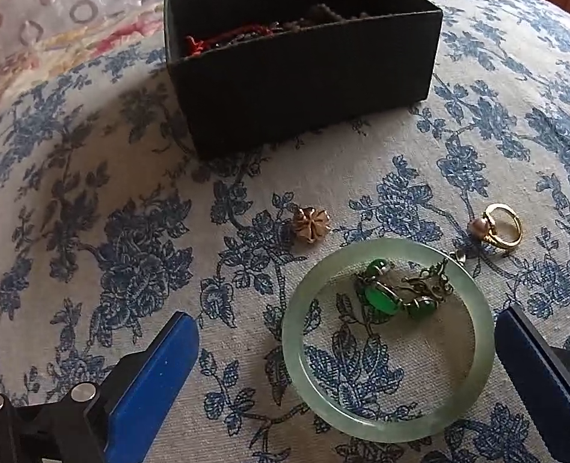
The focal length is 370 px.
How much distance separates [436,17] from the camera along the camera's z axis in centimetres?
14.0

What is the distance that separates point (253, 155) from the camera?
6.86 inches

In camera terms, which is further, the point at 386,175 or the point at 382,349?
the point at 386,175

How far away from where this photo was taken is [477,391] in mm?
100

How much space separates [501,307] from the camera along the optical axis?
0.117 m

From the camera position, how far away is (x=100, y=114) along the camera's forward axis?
8.47 inches

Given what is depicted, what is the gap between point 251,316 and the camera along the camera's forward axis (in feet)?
0.425

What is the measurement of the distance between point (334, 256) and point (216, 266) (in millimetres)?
46

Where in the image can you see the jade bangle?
(384, 341)

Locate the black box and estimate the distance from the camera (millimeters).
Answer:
[300, 53], 141 millimeters

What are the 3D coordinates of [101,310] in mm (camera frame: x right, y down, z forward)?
(-77, 33, 137)

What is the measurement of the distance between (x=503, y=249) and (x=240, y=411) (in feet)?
0.383

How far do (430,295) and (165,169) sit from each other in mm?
135

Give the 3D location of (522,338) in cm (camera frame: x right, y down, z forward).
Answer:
(6.3, 3.1, 8.3)

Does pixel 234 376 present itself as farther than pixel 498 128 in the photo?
No

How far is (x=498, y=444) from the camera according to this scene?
9.1cm

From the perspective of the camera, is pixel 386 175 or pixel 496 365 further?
pixel 386 175

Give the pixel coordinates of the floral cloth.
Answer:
(558,281)

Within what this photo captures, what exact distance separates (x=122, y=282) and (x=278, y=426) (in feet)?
0.277

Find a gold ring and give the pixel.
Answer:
[501, 227]

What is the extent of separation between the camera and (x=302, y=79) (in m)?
0.152
